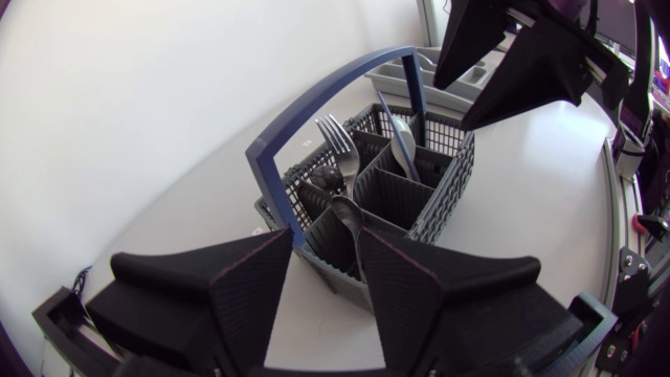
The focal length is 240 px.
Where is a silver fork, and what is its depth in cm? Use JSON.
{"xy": [338, 139], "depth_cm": 20.6}
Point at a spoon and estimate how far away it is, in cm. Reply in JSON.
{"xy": [345, 208], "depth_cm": 19.6}
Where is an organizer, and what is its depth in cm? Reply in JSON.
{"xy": [405, 205], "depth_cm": 23.6}
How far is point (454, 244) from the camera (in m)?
0.256
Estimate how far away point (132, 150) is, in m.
0.476
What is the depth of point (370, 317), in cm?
22.3
